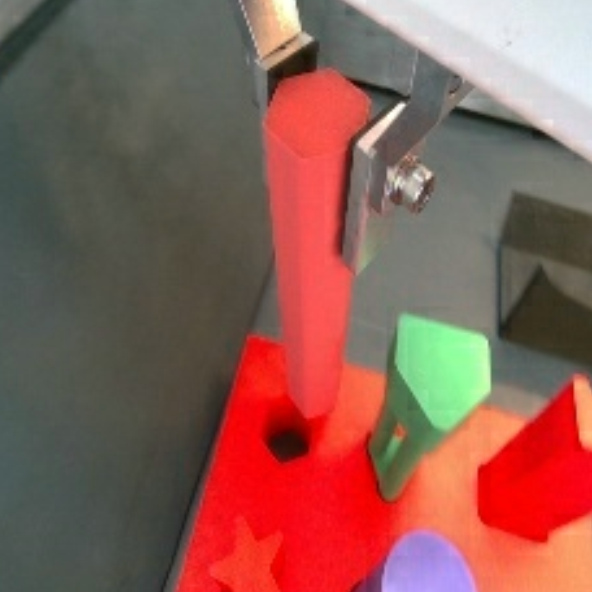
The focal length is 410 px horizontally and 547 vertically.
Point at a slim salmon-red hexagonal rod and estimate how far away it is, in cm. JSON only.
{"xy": [312, 123], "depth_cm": 12.4}
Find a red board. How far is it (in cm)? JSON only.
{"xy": [333, 520], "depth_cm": 23.9}
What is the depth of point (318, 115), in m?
0.125
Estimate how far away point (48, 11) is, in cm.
27.3
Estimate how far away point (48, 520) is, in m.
0.217
